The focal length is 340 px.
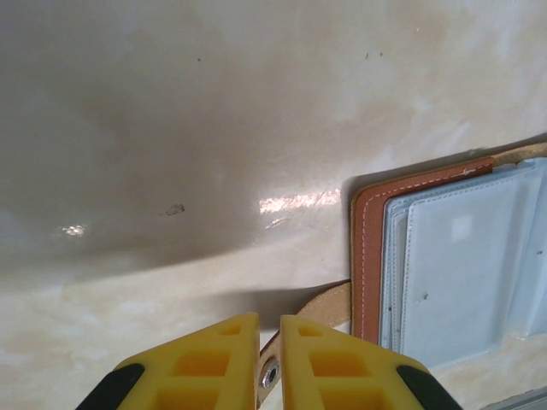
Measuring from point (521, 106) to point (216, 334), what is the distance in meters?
0.132

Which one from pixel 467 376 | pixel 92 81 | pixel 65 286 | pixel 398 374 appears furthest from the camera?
pixel 467 376

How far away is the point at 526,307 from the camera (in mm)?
157

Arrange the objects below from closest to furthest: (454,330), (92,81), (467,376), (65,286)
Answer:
(92,81) → (65,286) → (454,330) → (467,376)

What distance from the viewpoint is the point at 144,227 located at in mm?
101

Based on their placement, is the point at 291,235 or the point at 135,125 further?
the point at 291,235

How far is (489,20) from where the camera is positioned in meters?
0.104

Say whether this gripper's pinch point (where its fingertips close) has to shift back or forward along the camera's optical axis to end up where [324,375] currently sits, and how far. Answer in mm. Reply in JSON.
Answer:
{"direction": "back", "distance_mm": 23}

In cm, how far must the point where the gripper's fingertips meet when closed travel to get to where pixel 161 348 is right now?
3.4

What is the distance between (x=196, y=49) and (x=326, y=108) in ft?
0.134

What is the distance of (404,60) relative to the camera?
0.102m

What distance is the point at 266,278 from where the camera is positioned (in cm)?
12.3

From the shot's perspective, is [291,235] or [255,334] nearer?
[255,334]

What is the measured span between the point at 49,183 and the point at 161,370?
0.195ft

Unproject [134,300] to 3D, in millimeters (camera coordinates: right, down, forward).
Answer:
(-44, 31, 111)

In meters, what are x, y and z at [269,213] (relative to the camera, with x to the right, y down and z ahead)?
(0.001, 0.002, 0.112)

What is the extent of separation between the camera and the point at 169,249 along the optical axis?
4.20 inches

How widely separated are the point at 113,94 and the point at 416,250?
0.112 m

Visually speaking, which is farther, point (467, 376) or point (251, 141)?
point (467, 376)

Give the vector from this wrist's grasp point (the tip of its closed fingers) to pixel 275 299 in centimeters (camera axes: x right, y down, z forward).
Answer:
(0.2, 0.1, 3.4)

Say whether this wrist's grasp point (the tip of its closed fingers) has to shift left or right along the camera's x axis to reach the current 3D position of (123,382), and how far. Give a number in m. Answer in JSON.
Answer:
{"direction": "left", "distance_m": 0.026}

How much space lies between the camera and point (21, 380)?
0.112 metres

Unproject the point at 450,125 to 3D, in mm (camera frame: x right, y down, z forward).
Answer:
(64, -29, 117)

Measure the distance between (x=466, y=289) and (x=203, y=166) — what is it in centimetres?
12.0

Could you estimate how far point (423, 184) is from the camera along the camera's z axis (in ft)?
0.389

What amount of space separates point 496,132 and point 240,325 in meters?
0.116

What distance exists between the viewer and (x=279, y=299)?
5.07 inches
